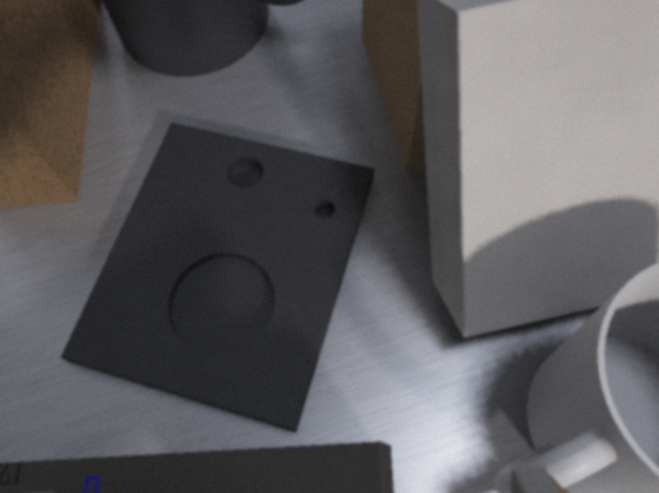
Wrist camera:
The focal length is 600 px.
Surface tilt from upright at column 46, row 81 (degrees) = 0°
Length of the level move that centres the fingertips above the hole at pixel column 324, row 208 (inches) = 5 in
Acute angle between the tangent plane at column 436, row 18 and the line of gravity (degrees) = 0°
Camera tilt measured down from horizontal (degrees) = 65°
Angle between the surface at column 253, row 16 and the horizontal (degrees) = 90°
